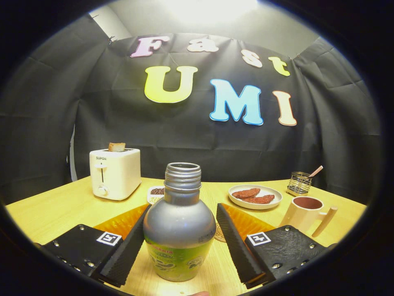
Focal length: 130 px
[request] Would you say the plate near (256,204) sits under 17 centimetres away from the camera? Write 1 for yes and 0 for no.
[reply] 0
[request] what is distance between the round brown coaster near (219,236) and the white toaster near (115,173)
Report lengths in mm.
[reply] 296 millimetres
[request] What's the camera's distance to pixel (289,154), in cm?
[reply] 78.3 centimetres
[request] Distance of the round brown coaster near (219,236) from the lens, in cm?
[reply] 19.8 centimetres
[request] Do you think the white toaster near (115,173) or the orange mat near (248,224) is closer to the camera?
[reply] the orange mat
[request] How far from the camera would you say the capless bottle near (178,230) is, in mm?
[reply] 81 millimetres
